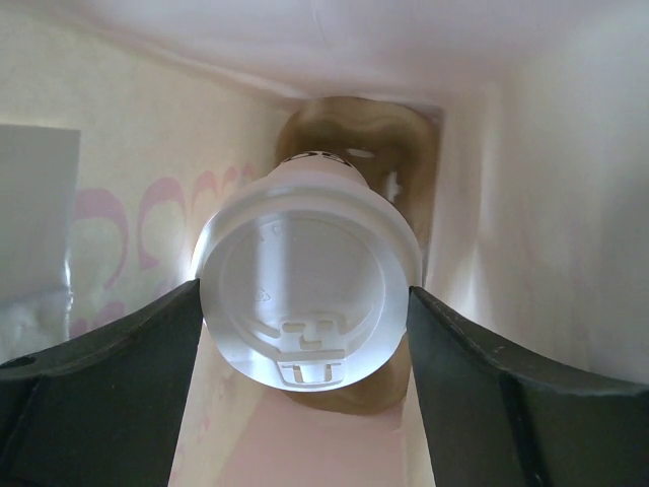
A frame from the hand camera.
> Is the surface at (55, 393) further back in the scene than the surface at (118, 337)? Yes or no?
no
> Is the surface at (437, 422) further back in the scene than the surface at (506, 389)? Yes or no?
yes
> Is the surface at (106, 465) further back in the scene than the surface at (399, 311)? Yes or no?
no
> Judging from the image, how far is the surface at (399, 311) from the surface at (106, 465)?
about 10 cm
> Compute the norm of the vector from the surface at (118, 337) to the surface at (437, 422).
about 9 cm
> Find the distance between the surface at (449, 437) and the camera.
about 10 cm
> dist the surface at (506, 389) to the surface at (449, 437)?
about 4 cm
